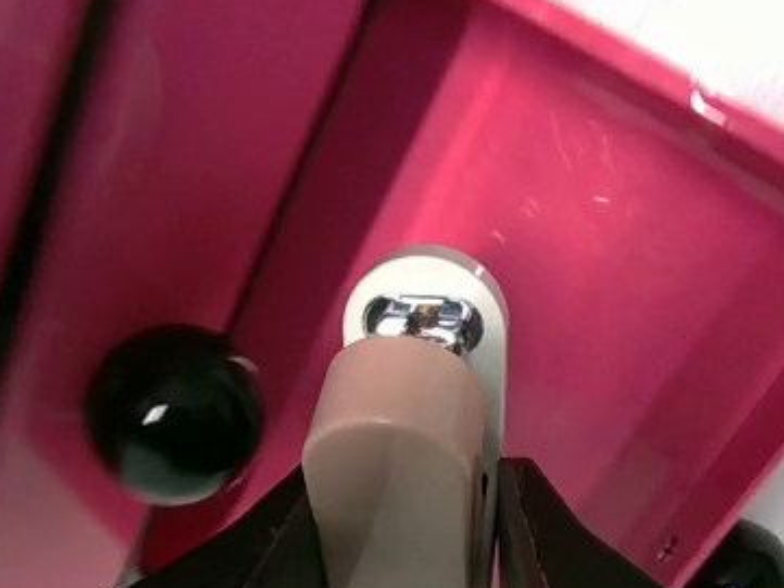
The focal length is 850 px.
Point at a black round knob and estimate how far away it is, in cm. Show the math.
Location: (174, 415)
Opposite edges: (116, 348), (233, 476)
Apparent size = √((233 − 116)² + (476 − 348)²) = 173 px
Actual size ≈ 2.7 cm
Distance from the camera = focal length × actual size ÷ apparent size = 850 × 2.7 ÷ 173 = 13.3 cm
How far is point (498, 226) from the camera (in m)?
0.20
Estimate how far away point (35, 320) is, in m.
0.11
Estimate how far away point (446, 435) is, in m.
0.11
